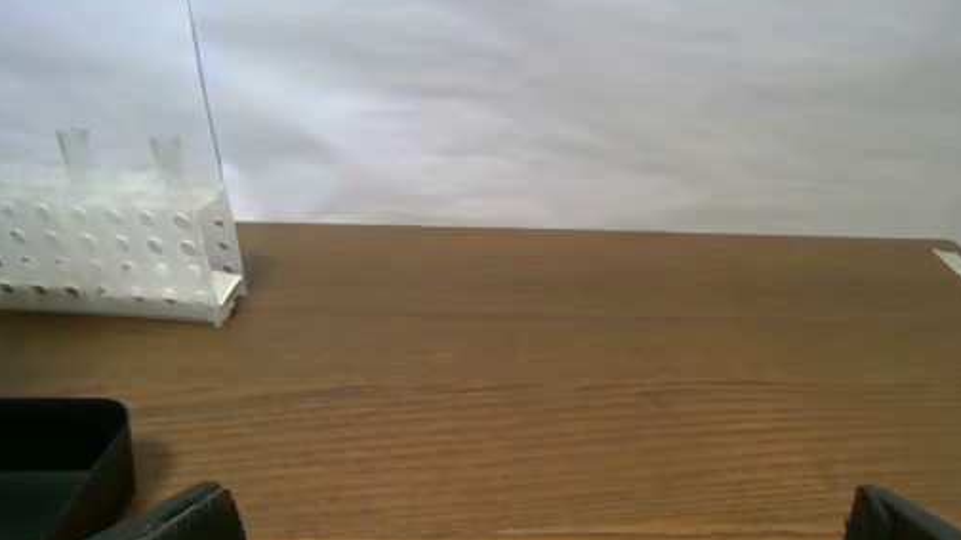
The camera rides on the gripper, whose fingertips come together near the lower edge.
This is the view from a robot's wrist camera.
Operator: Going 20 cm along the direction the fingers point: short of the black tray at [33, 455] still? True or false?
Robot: false
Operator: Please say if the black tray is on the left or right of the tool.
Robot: left
